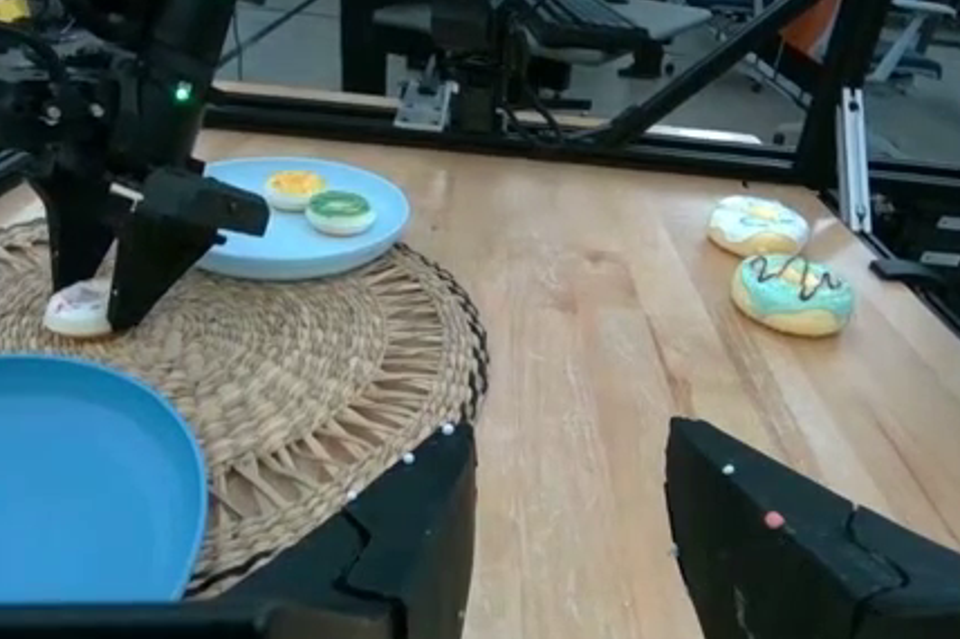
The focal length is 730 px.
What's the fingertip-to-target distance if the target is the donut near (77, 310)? About 368 mm.
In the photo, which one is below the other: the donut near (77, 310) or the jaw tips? The jaw tips.
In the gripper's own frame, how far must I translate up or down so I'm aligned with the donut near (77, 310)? 77 mm down.
